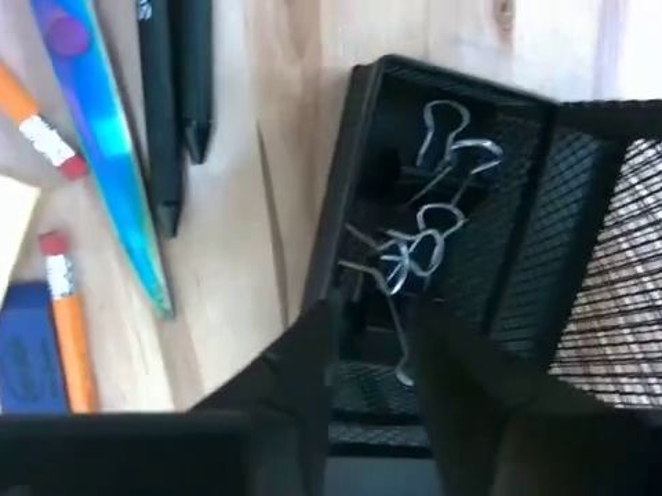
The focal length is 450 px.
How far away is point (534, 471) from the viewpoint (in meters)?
0.051

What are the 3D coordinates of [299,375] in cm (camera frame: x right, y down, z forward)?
(-0.5, 1.9, 6.8)

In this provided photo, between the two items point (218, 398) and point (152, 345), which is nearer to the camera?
point (218, 398)

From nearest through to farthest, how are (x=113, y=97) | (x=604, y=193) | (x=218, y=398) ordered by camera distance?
(x=218, y=398) → (x=113, y=97) → (x=604, y=193)

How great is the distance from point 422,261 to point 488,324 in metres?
0.040

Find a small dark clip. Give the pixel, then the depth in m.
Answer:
[379,350], 0.168 m

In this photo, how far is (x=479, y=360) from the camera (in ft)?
0.236

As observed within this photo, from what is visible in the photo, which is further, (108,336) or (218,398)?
(108,336)

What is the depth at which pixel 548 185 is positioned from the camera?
16.8 centimetres

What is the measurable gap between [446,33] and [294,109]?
5.8 centimetres

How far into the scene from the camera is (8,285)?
149 mm

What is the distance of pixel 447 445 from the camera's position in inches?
3.07

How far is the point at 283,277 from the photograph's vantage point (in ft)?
0.549

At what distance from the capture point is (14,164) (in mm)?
142

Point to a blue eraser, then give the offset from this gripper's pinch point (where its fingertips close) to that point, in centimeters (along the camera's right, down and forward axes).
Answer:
(29,365), offset (-11.3, 2.1, 4.1)

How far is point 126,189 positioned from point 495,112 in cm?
12.8

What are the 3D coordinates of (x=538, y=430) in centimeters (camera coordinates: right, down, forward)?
(2.4, 2.1, 5.0)

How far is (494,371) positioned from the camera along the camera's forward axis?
2.68 inches
